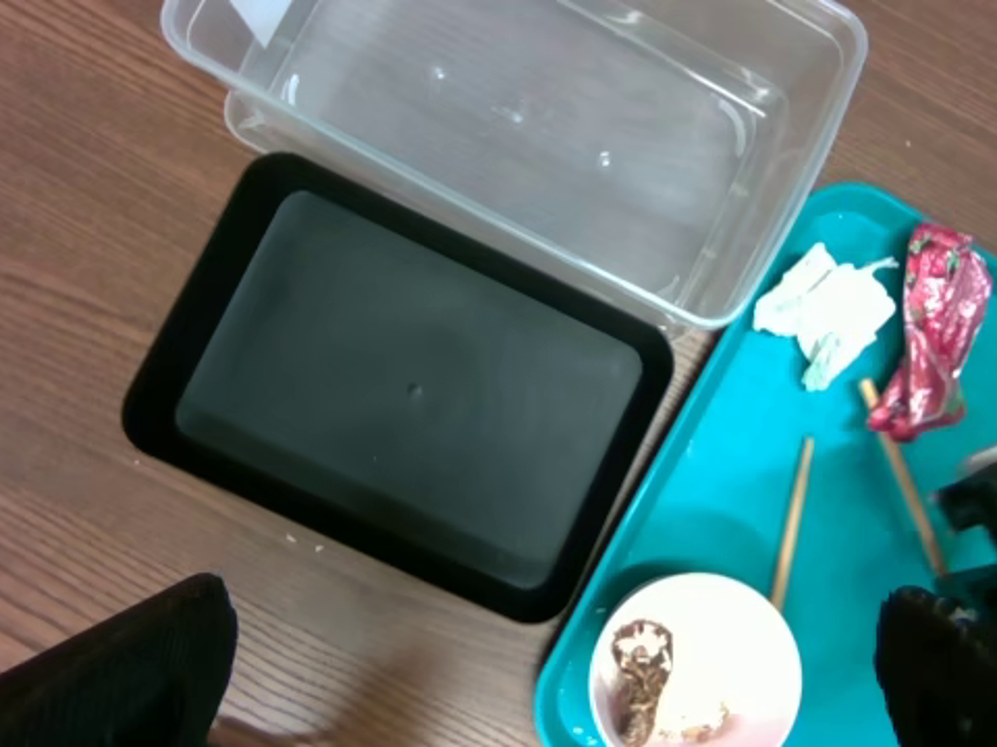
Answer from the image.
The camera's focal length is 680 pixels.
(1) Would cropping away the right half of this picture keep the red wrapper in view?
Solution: no
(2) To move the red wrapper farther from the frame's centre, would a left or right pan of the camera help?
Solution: left
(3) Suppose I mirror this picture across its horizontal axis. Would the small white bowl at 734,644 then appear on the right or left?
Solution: right
